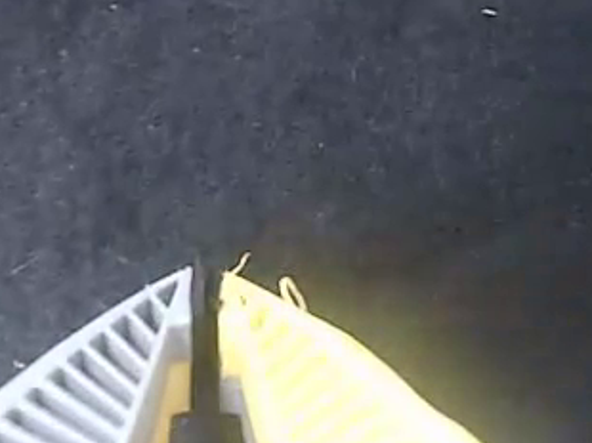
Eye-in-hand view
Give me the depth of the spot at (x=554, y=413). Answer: That's 5.3 in.
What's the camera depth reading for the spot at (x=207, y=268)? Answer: Its depth is about 5.4 in.
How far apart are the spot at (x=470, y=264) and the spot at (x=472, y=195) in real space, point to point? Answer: It's about 0.4 in.
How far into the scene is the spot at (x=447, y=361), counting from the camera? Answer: Around 5.3 in.
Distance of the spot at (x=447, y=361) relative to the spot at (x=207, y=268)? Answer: My estimate is 1.6 in.
